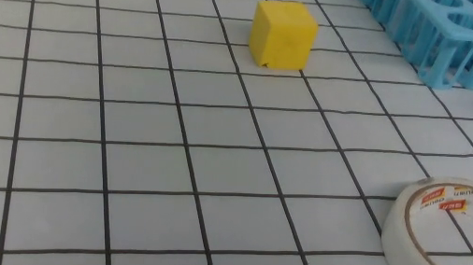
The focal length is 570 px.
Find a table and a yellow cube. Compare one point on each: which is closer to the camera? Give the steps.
Table: at (62, 230), depth ~ 29.1 cm
Yellow cube: at (283, 33), depth ~ 42.1 cm
Compare the depths: 29.1 < 42.1
Closer to the camera: table
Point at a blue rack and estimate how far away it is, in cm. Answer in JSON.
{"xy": [412, 6], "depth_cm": 46.7}
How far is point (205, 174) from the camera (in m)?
0.340
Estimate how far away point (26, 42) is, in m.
0.420
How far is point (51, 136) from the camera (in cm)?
34.5
